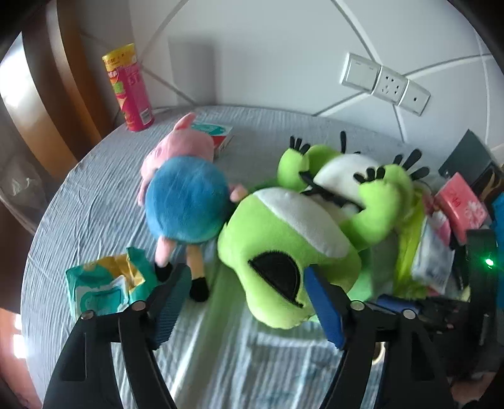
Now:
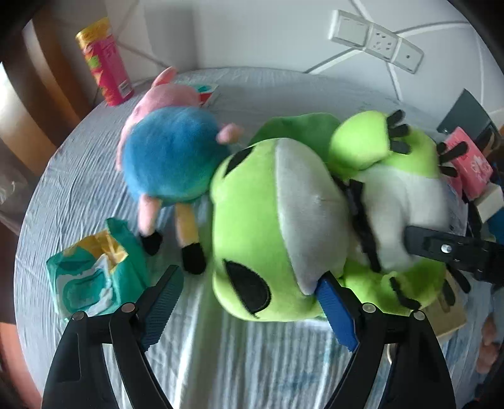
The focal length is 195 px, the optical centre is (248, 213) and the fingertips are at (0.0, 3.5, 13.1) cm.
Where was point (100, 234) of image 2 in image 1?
[119, 257]
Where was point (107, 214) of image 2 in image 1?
[125, 239]
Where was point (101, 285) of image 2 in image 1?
[119, 301]
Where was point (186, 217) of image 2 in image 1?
[195, 256]
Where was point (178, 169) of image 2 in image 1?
[193, 221]
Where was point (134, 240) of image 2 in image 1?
[150, 268]
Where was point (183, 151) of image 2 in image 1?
[199, 208]
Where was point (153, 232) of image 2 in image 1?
[167, 264]
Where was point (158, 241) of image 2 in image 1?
[169, 271]
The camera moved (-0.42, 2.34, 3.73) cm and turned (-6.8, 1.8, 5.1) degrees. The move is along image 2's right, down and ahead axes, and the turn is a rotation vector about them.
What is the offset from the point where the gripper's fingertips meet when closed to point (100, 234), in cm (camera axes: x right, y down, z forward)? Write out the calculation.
Match in image 1: (119, 257)
Lens distortion: too large to triangulate
Depth: about 16.2 cm
Right of the camera: about -15.6 cm
Down from the camera: about 2.2 cm
From the fingertips = (right, down, depth) - fingertips = (-15.6, 2.2, 16.2) - (0.0, 3.5, 13.1) = (-15.6, -1.3, 3.1) cm
Would closing now pinch that exact spot? no
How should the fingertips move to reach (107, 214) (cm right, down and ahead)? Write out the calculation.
Match in image 1: (125, 239)
Lens distortion: too large to triangulate
Depth: about 19.4 cm
Right of the camera: about -17.4 cm
Down from the camera: about 0.1 cm
From the fingertips = (right, down, depth) - fingertips = (-17.4, 0.1, 19.4) - (0.0, 3.5, 13.1) = (-17.4, -3.4, 6.3) cm
Would closing now pinch that exact spot? no
